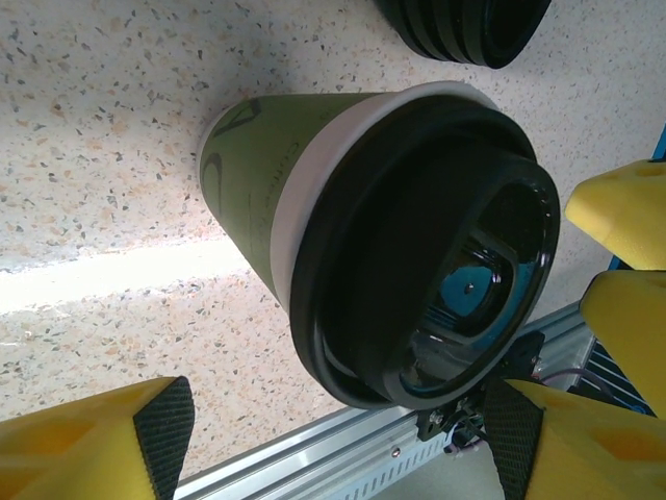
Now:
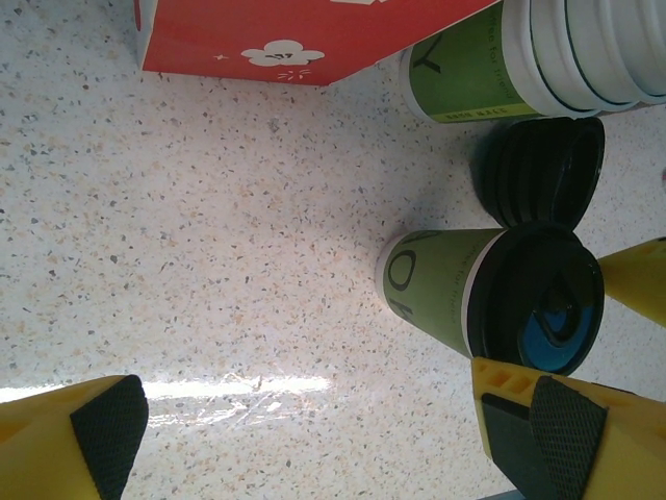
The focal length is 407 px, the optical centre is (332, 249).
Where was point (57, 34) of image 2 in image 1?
out of view
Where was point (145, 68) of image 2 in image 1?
out of view
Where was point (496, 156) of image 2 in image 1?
out of view
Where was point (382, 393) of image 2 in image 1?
[248, 308]
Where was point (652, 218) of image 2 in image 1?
[628, 31]
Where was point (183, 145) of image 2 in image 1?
out of view
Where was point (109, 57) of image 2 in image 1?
out of view
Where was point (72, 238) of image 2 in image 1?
out of view
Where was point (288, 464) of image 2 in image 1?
hidden
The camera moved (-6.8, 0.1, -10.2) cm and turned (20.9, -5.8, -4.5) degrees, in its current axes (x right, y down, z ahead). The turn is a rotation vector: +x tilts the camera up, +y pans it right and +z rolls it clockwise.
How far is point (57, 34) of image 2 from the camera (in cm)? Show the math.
Same point in image 1: out of view, so can't triangulate
Estimated depth ≈ 18.9 cm
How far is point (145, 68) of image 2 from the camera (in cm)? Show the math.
Same point in image 1: out of view, so can't triangulate
Estimated depth ≈ 20.3 cm
